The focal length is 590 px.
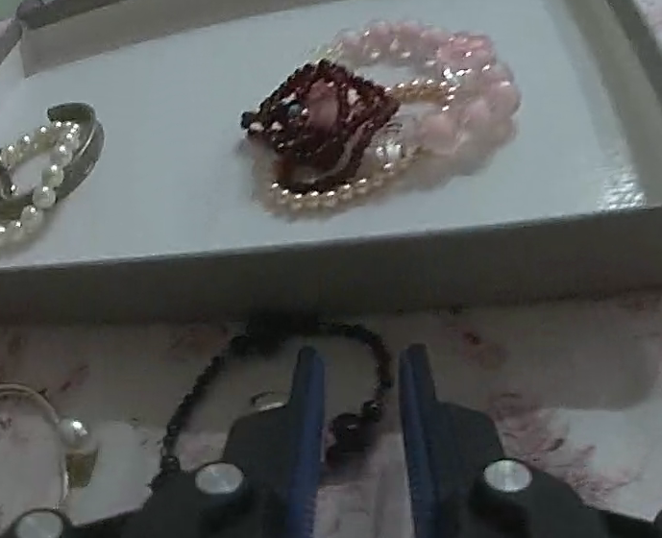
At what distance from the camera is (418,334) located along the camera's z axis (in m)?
0.155

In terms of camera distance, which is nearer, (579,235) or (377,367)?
(579,235)

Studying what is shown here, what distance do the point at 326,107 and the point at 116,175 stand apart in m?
0.096

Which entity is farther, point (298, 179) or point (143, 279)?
point (298, 179)

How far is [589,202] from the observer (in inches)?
6.48

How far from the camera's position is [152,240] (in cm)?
20.2

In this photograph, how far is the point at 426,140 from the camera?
0.184m

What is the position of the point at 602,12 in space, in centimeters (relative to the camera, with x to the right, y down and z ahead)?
(10.7, -9.9, 19.9)

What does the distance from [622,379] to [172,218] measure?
0.155m

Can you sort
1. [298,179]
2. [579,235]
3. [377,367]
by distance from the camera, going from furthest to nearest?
[298,179] → [377,367] → [579,235]

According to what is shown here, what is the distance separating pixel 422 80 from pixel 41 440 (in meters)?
0.181

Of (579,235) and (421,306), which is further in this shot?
(421,306)

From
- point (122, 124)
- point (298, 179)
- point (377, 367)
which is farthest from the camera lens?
point (122, 124)

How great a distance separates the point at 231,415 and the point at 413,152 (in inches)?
3.88

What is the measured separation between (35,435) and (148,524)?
119mm

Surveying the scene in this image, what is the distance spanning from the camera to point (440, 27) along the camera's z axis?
239 mm

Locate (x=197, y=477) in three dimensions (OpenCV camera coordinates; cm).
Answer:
(-1.9, 3.0, 8.0)

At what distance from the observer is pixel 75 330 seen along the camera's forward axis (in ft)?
0.611

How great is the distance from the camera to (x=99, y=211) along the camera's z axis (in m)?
0.220

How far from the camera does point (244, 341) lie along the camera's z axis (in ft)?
0.532

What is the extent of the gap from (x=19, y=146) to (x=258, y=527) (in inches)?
9.69

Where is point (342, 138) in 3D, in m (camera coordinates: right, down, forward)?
(0.004, -0.042, 0.186)

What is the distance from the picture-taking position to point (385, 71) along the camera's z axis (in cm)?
22.7
